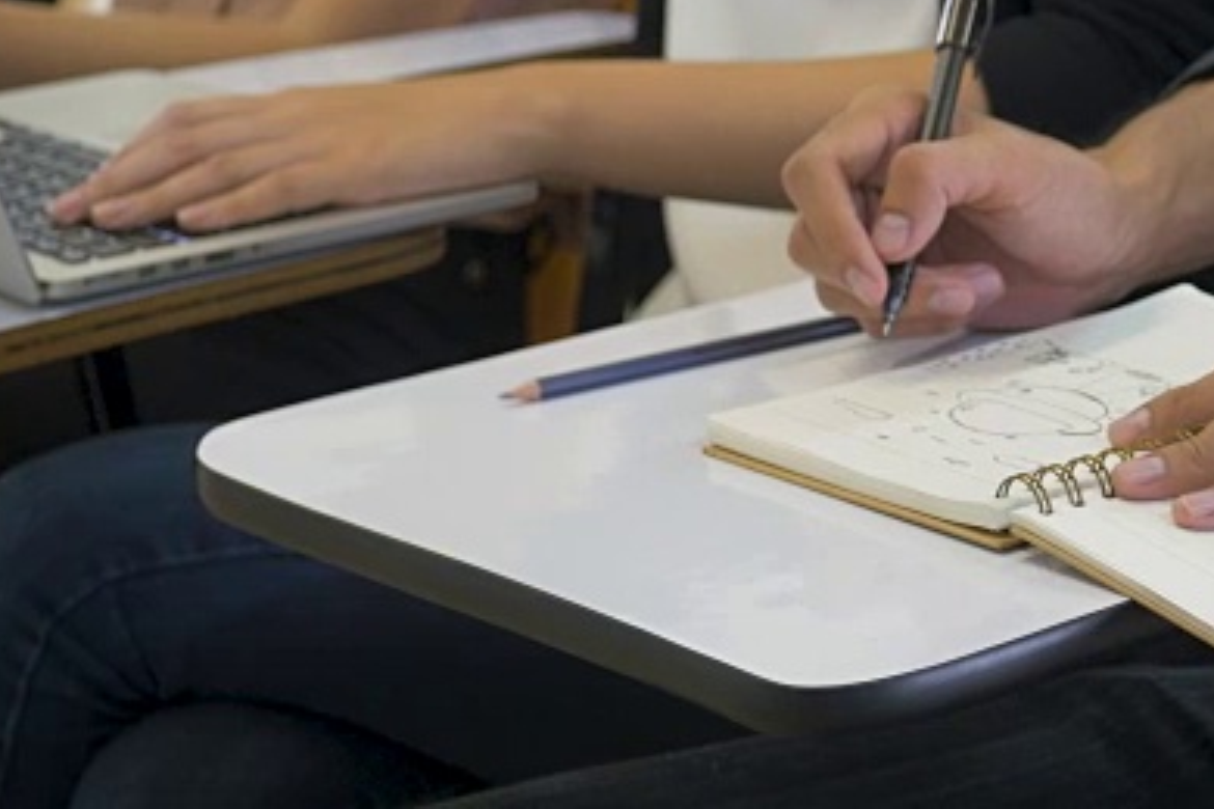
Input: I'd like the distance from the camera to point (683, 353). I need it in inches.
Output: 54.0 in
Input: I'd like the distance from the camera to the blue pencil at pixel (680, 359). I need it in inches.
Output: 53.8 in
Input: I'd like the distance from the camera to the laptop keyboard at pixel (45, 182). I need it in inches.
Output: 66.9 in
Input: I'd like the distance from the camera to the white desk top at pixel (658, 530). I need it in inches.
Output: 47.3 in
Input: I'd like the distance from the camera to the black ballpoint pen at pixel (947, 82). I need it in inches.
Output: 56.0 in
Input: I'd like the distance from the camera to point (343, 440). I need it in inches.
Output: 50.8 in
